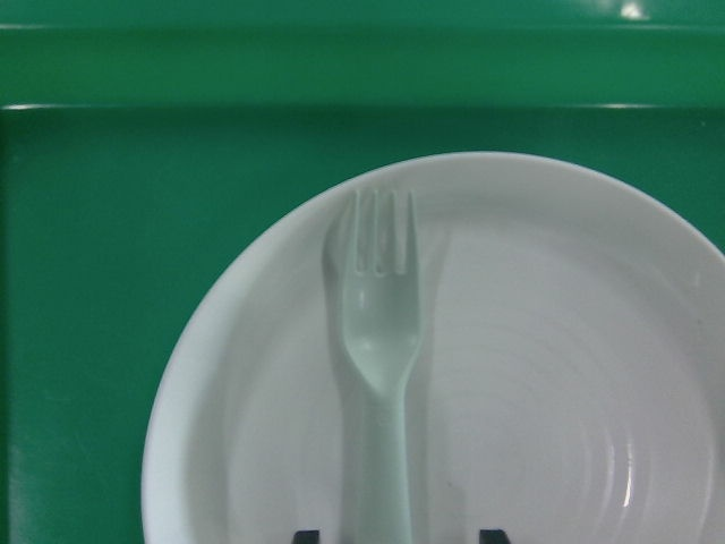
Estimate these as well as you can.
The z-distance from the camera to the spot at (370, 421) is 155 millimeters.
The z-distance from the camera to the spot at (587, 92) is 159 millimeters.
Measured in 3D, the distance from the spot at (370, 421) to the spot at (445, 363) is 28 millimeters.
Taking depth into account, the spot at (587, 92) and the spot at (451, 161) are 54 millimeters apart.
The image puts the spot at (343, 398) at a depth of 157 millimeters.
